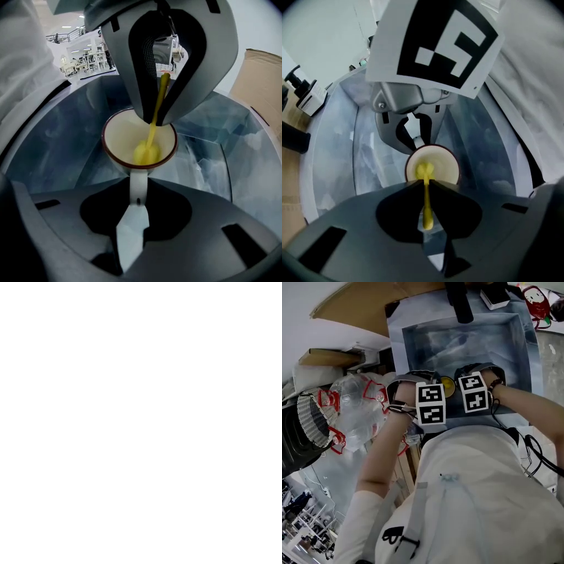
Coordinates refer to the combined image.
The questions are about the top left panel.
Query: How much greater is the camera distance to the cup @ x=119, y=138 than to point x=136, y=110?
A. 30 millimeters B. 66 millimeters
Result: A
Query: Estimate the extra distance from the camera to point x=208, y=147 compared with point x=73, y=141.
A. 29 millimeters B. 87 millimeters C. 50 millimeters D. 150 millimeters
Result: B
Query: Which is nearer to us in this shot, point x=105, y=140 or point x=92, y=144?
A. point x=105, y=140 B. point x=92, y=144
Result: A
Query: Let me know the depth of point x=80, y=132.
A. 121 millimeters B. 218 millimeters
Result: A
Query: i need the depth for point x=121, y=87
A. 146 millimeters B. 250 millimeters
Result: A
Query: Distance, the cup @ x=119, y=138 to point x=73, y=141?
A. 38 millimeters B. 77 millimeters
Result: B
